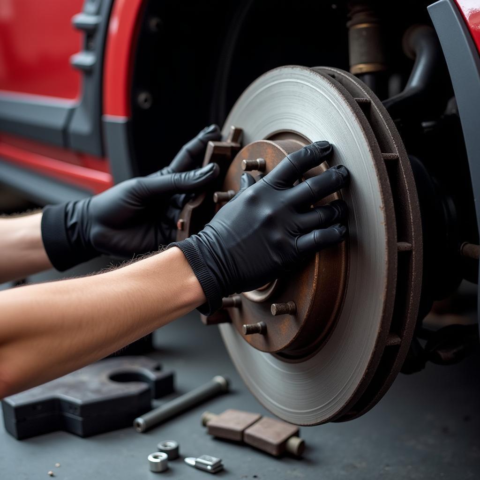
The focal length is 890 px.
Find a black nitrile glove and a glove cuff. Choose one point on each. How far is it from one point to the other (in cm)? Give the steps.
Black nitrile glove: at (268, 226), depth ≈ 83.6 cm
Glove cuff: at (201, 275), depth ≈ 83.8 cm
Gap in the image plane ≈ 7.8 cm
Depth gap = 83.8 - 83.6 = 0.2 cm
Distance = √(gap in the image plane² + depth gap²) = √(7.8² + 0.2²) = 7.8 cm
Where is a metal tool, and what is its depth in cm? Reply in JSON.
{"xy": [181, 403], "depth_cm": 110.8}
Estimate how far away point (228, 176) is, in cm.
96.0
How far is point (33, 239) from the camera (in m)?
1.11
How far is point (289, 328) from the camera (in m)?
0.86
